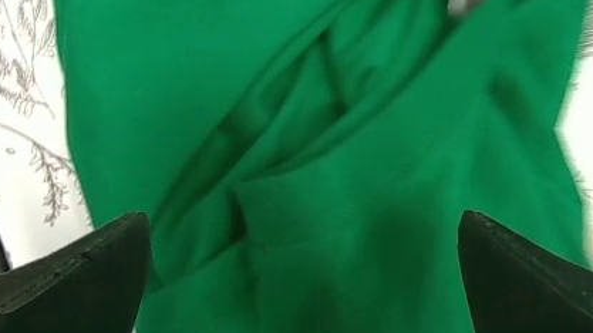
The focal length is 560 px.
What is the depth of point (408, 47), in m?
0.184
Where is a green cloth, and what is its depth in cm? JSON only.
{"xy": [278, 94], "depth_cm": 18.6}
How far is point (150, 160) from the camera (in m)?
0.183
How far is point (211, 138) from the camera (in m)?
0.183
